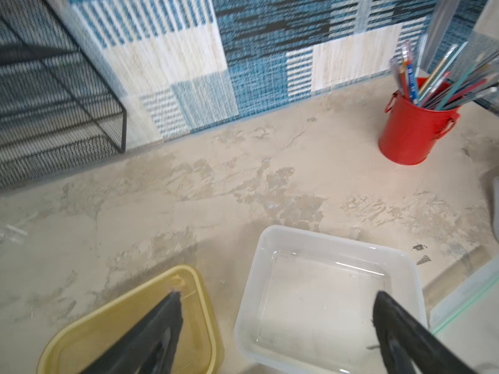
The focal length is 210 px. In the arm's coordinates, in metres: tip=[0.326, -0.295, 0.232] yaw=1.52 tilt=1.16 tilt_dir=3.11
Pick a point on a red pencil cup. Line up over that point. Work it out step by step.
Red pencil cup: pixel (416, 126)
Going straight down, the gripper lands at: (288, 341)
Offset right in the picture: about 0.224 m
Offset up in the picture: about 0.265 m
Picture right, in the arm's axes = (cos(yaw), sin(yaw)) = (cos(1.52), sin(1.52)) = (0.051, 0.999)
Picture up, in the arm's axes = (-sin(yaw), cos(yaw)) = (-0.999, 0.051)
Move = offset right * picture right + offset up * picture up = 0.224 * (0.051, 0.999) + 0.265 * (-0.999, 0.051) = (-0.253, 0.237) m
Goal = tip + move = (0.326, -0.295) + (-0.253, 0.237) = (0.073, -0.058) m
Distance to move = sqrt((-0.253)^2 + 0.237^2) = 0.347 m
Lined up to begin with (within 0.02 m)? 0.347 >= 0.02, so no
